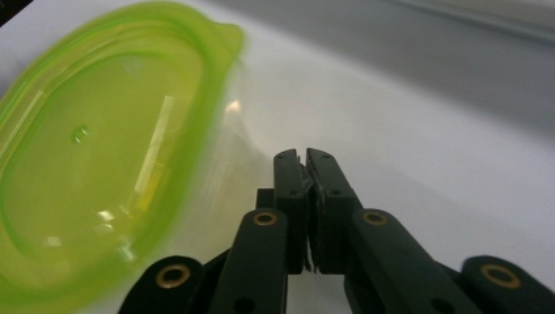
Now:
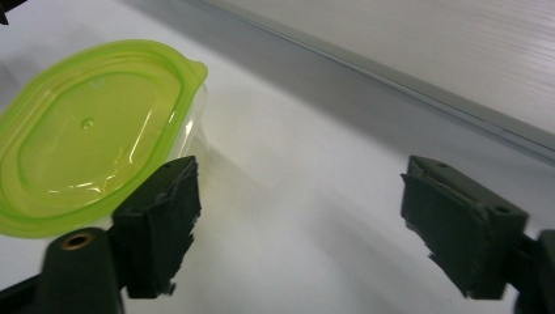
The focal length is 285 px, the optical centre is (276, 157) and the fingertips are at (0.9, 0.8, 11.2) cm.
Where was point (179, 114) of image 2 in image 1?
[205, 105]
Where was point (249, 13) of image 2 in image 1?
out of view
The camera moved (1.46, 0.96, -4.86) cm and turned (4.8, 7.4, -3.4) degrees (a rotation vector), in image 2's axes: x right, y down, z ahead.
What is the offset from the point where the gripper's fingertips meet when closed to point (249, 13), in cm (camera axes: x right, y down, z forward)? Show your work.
Same point in image 1: out of view, so can't triangulate
Depth by eye ≈ 22.8 cm
Right of the camera = (x - centre x) · depth / focal length = (249 - 276) · 22.8 / 285 = -2.2 cm
Down from the camera = (y - centre y) · depth / focal length = (13 - 157) · 22.8 / 285 = -11.5 cm
Offset = (right, down, depth) - fingertips = (-2.2, -11.5, 22.8) - (0.9, 0.8, 11.2) = (-3.1, -12.3, 11.6) cm
Would the fingertips close on that exact spot? no
